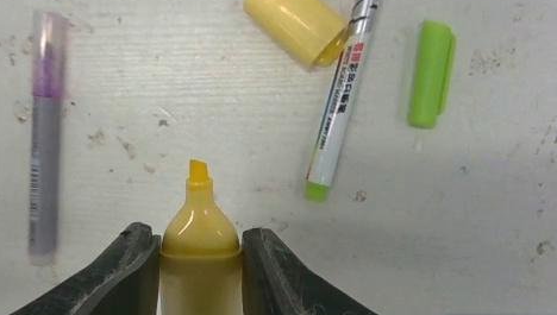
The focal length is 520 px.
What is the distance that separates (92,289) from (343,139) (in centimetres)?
15.9

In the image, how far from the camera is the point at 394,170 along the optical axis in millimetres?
232

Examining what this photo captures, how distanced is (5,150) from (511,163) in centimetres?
23.1

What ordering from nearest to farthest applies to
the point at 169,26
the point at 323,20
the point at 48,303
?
the point at 48,303, the point at 323,20, the point at 169,26

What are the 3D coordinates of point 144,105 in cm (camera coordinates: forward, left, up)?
(23.5, 6.2, 2.4)

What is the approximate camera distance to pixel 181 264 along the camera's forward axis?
0.448 feet

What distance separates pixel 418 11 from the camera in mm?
227

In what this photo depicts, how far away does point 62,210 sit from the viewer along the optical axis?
240mm

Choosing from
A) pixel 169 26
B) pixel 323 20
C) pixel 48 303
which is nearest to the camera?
pixel 48 303

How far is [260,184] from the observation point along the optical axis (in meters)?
0.235

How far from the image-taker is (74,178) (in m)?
0.238

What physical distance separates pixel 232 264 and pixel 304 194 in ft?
0.322

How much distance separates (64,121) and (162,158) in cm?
5.1

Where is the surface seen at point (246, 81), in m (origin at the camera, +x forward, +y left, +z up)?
(0.232, 0.015, 0.034)

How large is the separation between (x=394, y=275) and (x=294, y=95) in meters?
0.091

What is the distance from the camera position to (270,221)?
0.773ft

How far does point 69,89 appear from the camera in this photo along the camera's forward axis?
0.236 metres

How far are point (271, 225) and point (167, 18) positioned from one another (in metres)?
0.105

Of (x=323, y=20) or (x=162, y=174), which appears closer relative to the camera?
(x=323, y=20)

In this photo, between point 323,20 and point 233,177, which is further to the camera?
point 233,177

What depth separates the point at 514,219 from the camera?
23.1 centimetres

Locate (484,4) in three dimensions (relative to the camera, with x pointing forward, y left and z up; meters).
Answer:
(0.226, -0.084, 0.063)

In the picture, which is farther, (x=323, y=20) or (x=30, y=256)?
(x=30, y=256)
